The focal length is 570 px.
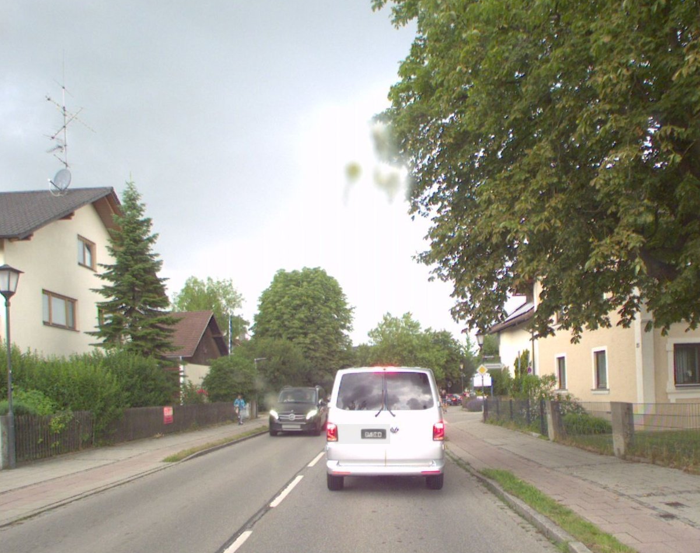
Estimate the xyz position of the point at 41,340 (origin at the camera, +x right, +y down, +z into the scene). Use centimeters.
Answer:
(-1137, 241, 2113)

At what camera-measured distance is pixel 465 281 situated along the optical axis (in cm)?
1098

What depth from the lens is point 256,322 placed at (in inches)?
2217

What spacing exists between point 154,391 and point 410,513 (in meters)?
16.0

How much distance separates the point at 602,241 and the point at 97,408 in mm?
13543

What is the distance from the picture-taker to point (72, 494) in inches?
343

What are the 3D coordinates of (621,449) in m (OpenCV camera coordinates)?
(5.50, 3.43, 10.87)

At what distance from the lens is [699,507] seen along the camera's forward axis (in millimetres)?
5945

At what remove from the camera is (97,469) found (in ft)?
38.3

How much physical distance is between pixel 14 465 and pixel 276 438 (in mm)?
9291

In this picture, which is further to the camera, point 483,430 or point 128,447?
point 483,430

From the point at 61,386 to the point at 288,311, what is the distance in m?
39.9

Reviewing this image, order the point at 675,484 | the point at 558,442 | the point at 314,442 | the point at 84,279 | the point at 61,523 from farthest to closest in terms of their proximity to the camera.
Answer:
the point at 84,279 > the point at 314,442 > the point at 558,442 > the point at 675,484 > the point at 61,523

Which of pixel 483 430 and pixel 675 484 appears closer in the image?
pixel 675 484

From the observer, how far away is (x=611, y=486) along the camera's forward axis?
760 centimetres

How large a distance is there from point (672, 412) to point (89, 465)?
54.1 feet

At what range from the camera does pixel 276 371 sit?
42.1 meters

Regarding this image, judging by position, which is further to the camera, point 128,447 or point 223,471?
point 128,447

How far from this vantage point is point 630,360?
17.9 meters

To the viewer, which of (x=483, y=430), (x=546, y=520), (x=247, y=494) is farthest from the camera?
(x=483, y=430)

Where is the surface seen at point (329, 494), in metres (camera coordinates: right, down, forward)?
(-0.31, 3.25, 8.15)

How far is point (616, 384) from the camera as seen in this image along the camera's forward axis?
61.3 ft

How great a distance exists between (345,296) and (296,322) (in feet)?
29.3
